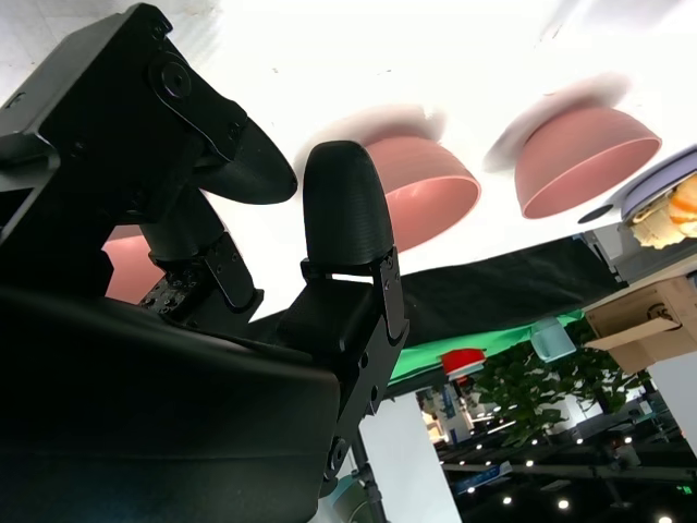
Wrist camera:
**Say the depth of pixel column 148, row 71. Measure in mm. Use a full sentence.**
Looking through the camera, pixel column 148, row 71 is about 73 mm away.

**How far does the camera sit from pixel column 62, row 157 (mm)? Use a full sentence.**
In camera coordinates, pixel column 62, row 157 has a depth of 63 mm.

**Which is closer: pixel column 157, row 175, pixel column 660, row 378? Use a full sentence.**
From the camera's viewpoint, the closer of pixel column 157, row 175 and pixel column 660, row 378 is pixel column 157, row 175.

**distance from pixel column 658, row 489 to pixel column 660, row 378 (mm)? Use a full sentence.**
Pixel column 658, row 489 and pixel column 660, row 378 sit about 3184 mm from each other.

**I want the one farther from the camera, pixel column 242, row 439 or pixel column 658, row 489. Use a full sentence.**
As for pixel column 242, row 439 and pixel column 658, row 489, the farther away is pixel column 658, row 489.

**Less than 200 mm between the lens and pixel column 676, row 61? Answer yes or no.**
no

